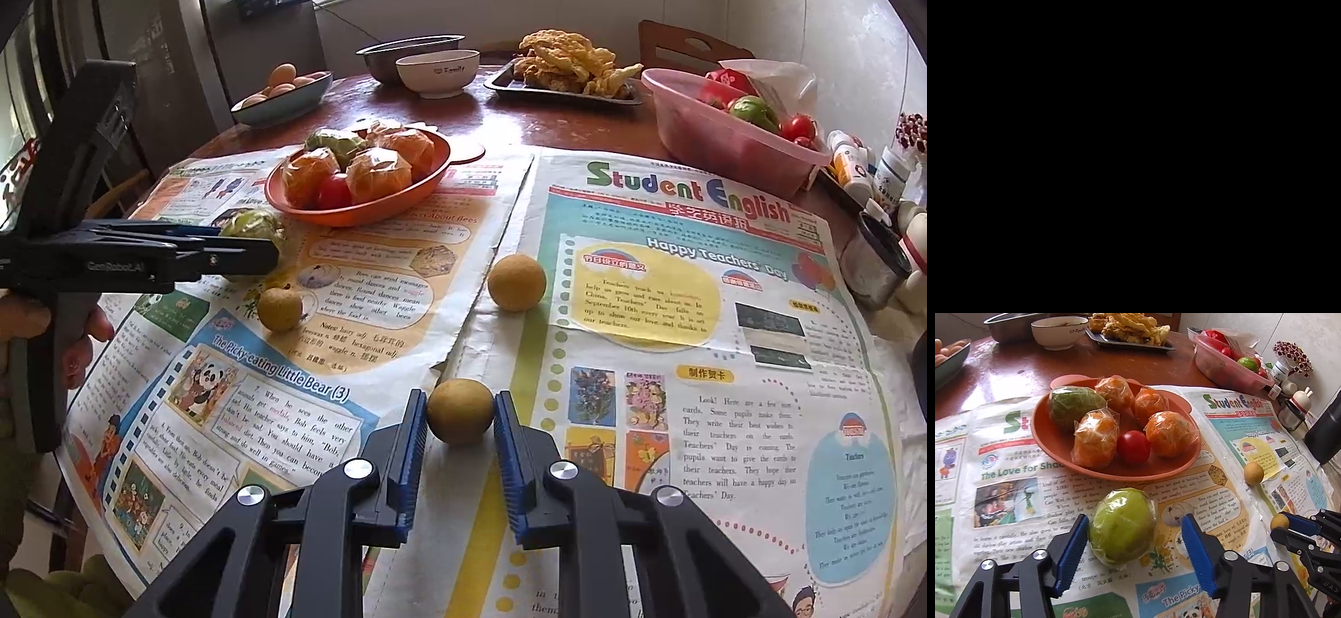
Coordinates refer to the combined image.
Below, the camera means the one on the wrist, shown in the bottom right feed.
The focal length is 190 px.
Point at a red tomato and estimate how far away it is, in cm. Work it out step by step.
Position in the image: (1134, 447)
Opposite edges: (1133, 430), (1133, 465)
Size in pixels = 465 − 430 = 35 px
Physical size ≈ 2.8 cm
Distance from the camera = focal length × physical size ÷ size in pixels = 190 × 2.8 ÷ 35 = 15.2 cm
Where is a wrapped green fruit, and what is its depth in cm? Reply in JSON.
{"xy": [1124, 526], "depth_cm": 9.8}
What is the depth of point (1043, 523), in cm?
12.1
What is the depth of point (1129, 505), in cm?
10.2
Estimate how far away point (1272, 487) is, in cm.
20.3
